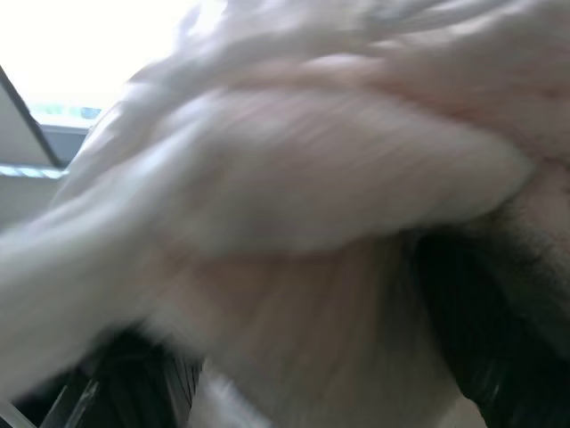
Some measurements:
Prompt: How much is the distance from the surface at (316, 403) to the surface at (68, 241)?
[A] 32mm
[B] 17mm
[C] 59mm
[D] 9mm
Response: C

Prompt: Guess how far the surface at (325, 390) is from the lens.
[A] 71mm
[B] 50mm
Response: A

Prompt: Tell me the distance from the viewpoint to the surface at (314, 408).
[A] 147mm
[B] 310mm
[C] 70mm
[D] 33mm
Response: C

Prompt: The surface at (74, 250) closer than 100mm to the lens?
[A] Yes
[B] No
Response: A

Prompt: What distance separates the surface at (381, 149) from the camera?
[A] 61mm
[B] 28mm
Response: A

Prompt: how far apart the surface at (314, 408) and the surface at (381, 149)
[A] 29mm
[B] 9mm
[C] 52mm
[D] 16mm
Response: C

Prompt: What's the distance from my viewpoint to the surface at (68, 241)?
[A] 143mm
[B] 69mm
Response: B

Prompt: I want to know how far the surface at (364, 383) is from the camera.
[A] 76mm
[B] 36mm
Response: A

